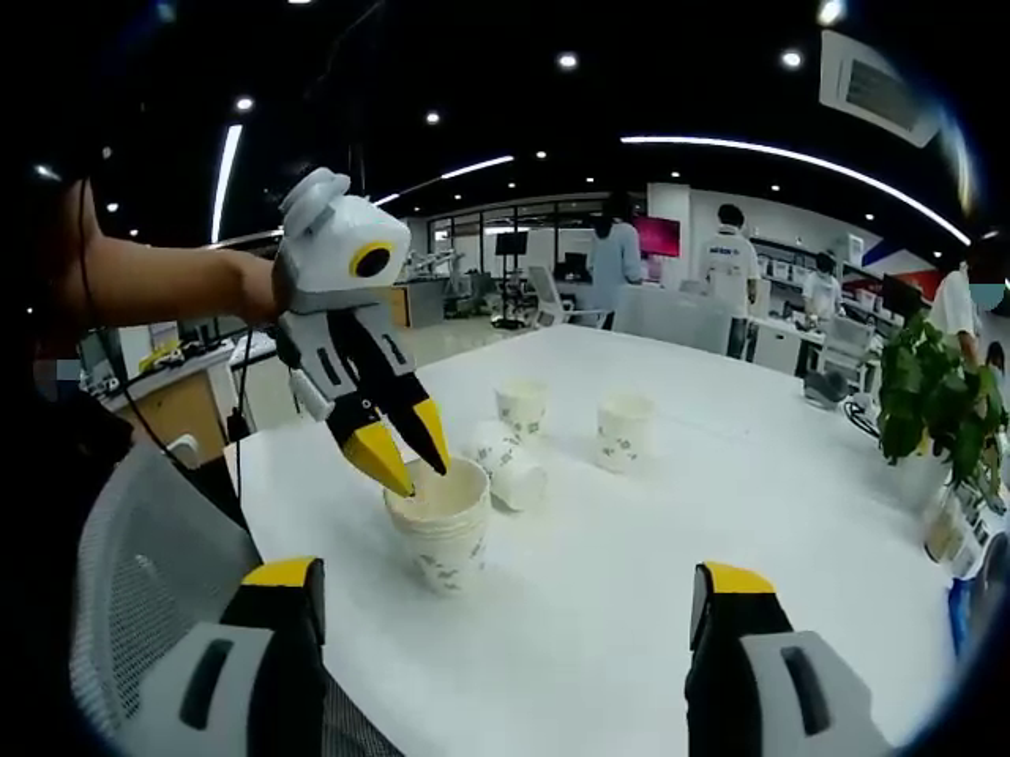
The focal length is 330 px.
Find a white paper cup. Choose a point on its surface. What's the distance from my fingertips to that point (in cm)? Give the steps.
Where the fingertips would meet: pixel (534, 539), depth ≈ 12.8 cm
White paper cup: pixel (521, 398), depth ≈ 41.2 cm
Forward = object depth − fingertip depth = 41.2 − 12.8 = 28.4 cm
Right of the fingertips ≈ 0.7 cm
Down from the fingertips ≈ -6.2 cm
Straight-line distance = √(forward² + right² + down²) = √(28.4² + 0.7² + (-6.2)²) = 29.1 cm
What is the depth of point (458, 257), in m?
5.304
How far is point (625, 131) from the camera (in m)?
2.632
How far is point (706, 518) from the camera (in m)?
0.309
